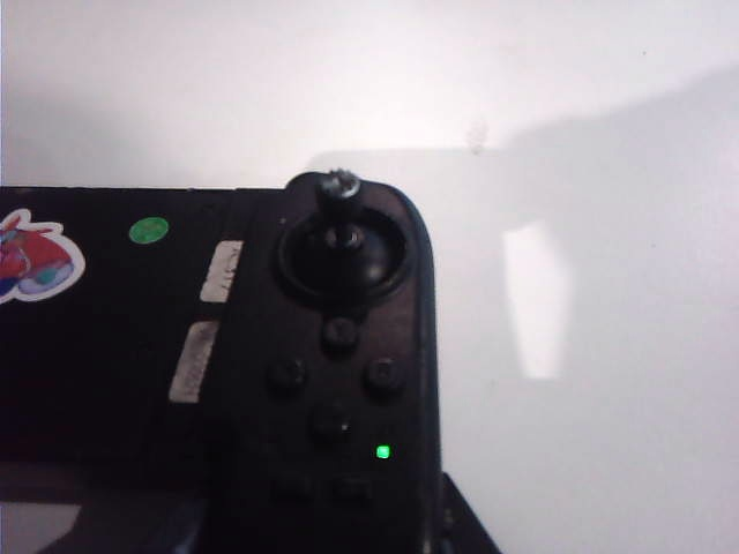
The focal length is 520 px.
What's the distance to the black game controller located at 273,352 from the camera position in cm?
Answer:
9.3
